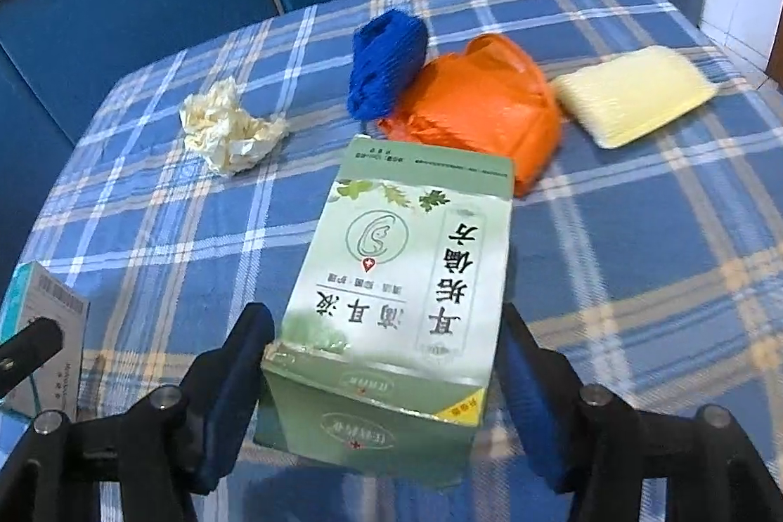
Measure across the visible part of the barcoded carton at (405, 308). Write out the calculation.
Real size: about 5.3 cm
Edge pixels: (294, 287), (498, 327)
Size in pixels = sqrt((498 - 294)^2 + (327 - 287)^2) = 208 px
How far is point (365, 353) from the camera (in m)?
0.099
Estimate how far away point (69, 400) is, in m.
0.167
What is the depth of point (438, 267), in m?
0.110
